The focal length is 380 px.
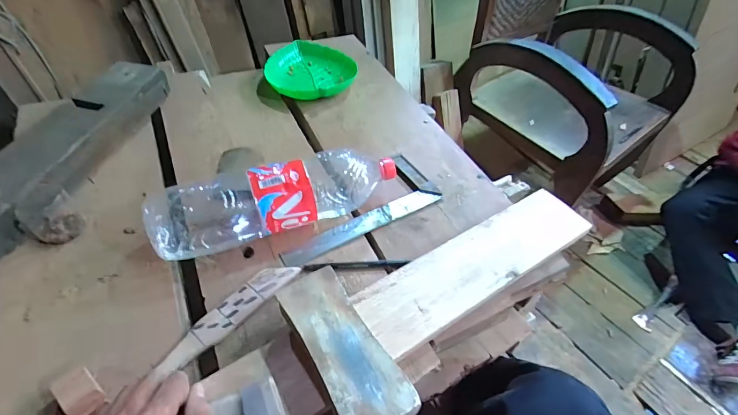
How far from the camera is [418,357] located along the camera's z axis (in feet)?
1.344

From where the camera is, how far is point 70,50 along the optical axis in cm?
72.9

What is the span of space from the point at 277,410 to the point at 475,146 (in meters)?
1.536

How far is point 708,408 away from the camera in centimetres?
101.7

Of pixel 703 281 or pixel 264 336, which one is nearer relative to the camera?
pixel 264 336

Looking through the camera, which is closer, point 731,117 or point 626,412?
point 626,412

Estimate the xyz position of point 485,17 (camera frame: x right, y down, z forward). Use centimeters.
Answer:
(35.8, -58.2, 116.7)

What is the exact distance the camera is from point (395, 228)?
533mm

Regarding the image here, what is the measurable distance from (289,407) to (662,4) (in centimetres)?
215.9

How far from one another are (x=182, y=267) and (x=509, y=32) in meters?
1.321

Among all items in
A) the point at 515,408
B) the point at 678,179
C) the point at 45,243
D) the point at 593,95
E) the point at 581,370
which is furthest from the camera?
the point at 678,179

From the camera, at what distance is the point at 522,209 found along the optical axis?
0.538 meters

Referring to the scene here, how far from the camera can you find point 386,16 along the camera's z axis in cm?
103.6

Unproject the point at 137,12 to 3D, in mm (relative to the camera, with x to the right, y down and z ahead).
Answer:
(-461, -388, 757)

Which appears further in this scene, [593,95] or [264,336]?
[593,95]

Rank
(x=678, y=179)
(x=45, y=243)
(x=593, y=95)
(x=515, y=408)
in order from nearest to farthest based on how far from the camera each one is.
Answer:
(x=515, y=408), (x=45, y=243), (x=593, y=95), (x=678, y=179)

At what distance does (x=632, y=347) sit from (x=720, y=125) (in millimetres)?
1606

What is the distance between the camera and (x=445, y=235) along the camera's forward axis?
0.528 metres

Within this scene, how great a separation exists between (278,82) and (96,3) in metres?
0.388

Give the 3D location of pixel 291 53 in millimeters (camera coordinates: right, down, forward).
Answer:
(-165, -326, 807)

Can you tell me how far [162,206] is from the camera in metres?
0.516

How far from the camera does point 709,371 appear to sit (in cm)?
107.0

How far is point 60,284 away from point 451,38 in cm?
143.9
